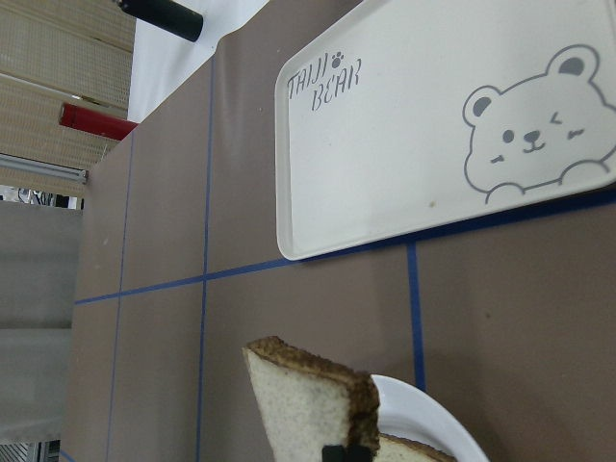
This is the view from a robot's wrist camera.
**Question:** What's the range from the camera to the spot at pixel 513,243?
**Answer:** The camera is separated from the spot at pixel 513,243 by 33.9 centimetres.

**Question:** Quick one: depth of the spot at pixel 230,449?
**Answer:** The depth of the spot at pixel 230,449 is 58.9 centimetres.

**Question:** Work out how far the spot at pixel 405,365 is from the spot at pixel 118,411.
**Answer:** Taking depth into account, the spot at pixel 405,365 and the spot at pixel 118,411 are 74.7 centimetres apart.

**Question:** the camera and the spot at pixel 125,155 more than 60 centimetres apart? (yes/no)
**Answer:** yes

